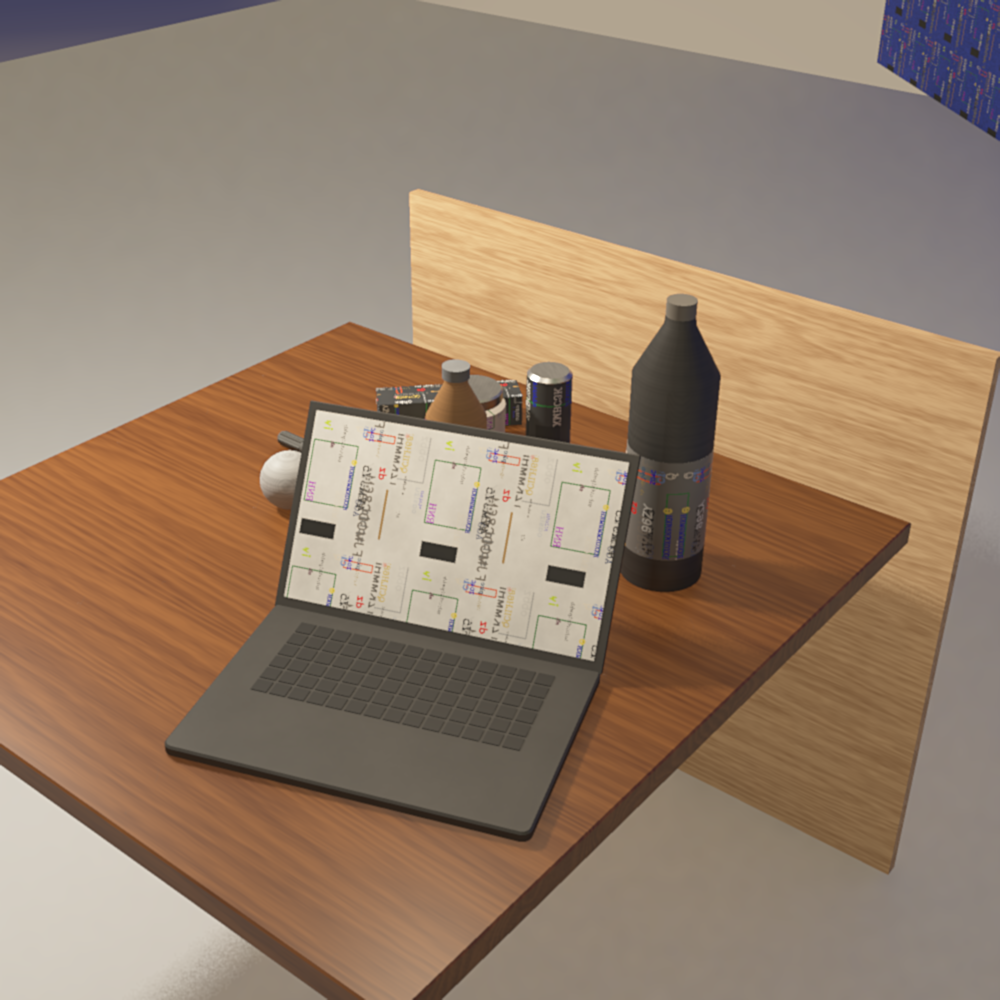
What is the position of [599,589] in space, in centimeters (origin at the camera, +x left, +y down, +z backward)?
(-9.5, 8.5, -134.6)

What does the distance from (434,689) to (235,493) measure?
44.8cm

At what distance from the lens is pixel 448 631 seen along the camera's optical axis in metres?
1.39

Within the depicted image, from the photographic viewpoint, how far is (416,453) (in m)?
1.40

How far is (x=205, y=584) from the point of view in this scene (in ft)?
4.87

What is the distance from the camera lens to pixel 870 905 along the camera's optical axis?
6.540 ft

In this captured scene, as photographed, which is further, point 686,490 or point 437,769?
point 686,490

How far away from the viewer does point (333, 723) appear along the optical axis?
4.188ft

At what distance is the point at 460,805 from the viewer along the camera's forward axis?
1188 millimetres

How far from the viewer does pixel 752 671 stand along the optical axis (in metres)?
1.37

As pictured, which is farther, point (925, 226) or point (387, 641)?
point (925, 226)

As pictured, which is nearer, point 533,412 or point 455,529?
point 455,529

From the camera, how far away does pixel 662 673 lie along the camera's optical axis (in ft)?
4.47

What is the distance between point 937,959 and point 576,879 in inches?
19.77

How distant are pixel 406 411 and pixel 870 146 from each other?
377.2 centimetres

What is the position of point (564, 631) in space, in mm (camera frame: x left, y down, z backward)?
(-62, 126, -1353)

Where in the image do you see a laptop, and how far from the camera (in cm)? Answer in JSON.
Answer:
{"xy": [427, 621], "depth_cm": 139.0}

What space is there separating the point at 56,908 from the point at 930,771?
133.3 cm
